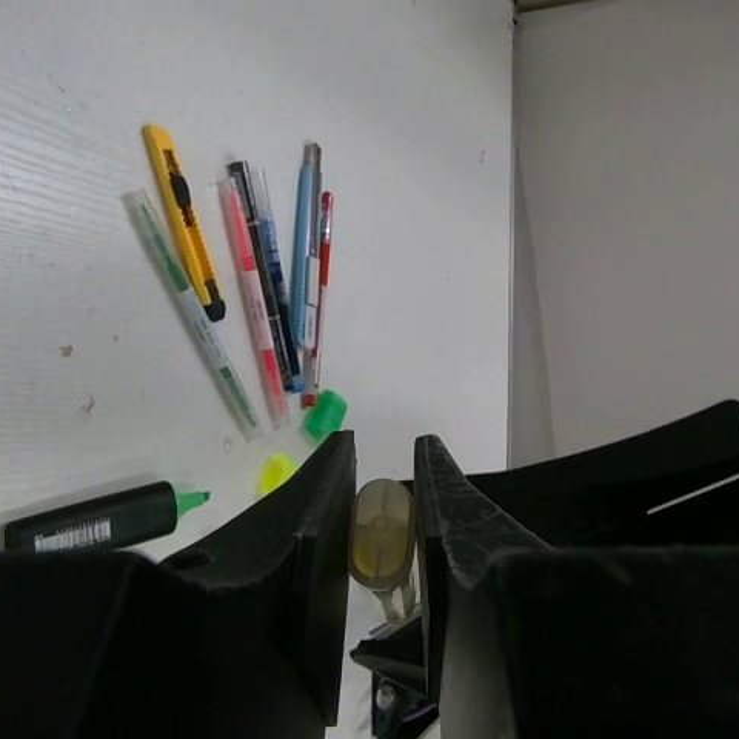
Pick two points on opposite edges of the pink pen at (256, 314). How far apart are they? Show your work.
True size ≈ 15.2 cm
Opposite edges: (226, 179), (281, 425)
Apparent size = √((281 − 226)² + (425 − 179)²) = 252 px
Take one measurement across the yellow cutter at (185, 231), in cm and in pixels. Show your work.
True size ≈ 10.3 cm
Opposite edges: (152, 124), (214, 321)
Apparent size = √((214 − 152)² + (321 − 124)²) = 207 px
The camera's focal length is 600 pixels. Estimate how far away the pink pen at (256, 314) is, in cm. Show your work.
Depth = focal length × true size / apparent size = 600 × 15.2 / 252 = 36.2 cm
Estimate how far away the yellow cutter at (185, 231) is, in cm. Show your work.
Depth = focal length × true size / apparent size = 600 × 10.3 / 207 = 29.9 cm
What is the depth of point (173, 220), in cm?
31.1
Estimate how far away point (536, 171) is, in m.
0.843
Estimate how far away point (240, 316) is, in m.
0.358
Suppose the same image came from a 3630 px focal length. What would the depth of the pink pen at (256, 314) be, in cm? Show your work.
Depth = focal length × true size / apparent size = 3630 × 15.2 / 252 = 219.0 cm
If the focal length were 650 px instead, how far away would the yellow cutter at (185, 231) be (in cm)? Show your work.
Depth = focal length × true size / apparent size = 650 × 10.3 / 207 = 32.3 cm
